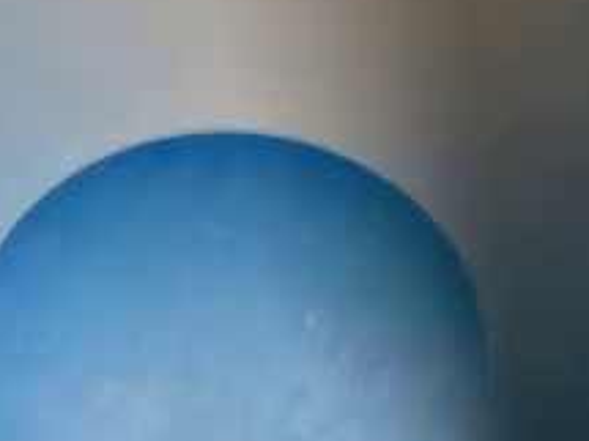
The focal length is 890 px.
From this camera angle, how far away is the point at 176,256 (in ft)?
0.23

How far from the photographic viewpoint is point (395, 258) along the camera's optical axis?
7.1cm

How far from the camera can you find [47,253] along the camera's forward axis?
2.69 inches

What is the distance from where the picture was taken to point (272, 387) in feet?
0.24

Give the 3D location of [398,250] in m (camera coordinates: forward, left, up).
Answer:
(0.071, -0.008, -0.002)

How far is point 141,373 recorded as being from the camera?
0.238ft

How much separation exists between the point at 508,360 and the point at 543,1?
0.03 meters

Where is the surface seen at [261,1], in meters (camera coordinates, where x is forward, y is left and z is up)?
(0.063, 0.002, 0.015)

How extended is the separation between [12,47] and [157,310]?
0.02 meters

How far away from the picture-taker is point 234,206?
0.225 feet

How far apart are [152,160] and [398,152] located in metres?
0.02

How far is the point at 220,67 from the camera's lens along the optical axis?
6.4 cm

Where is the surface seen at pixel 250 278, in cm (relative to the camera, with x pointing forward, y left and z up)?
(7.1, 0.4, -0.5)

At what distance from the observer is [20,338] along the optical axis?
2.77 inches

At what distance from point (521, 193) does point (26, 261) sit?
0.04 metres

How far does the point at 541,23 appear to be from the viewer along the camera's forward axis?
0.209 feet
